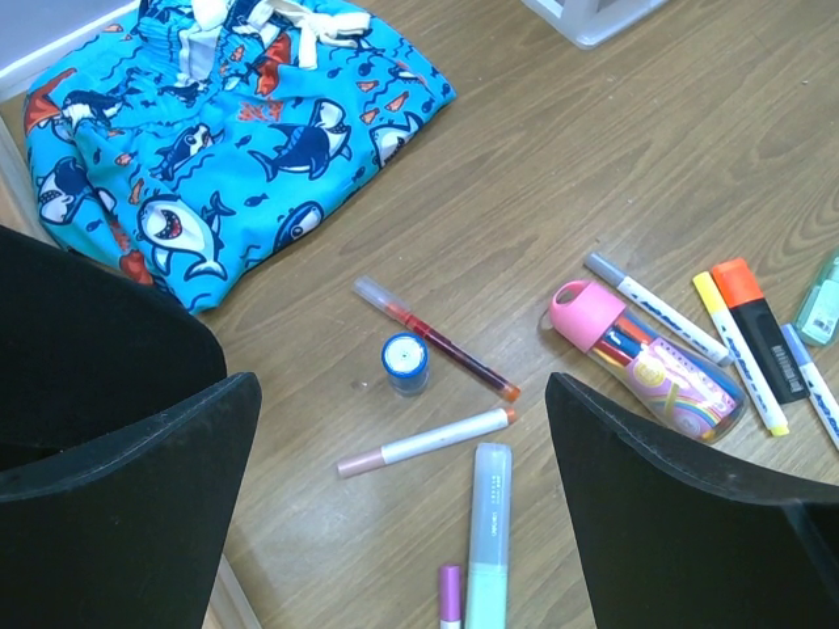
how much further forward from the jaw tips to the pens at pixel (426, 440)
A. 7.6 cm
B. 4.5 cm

A. 7.6 cm

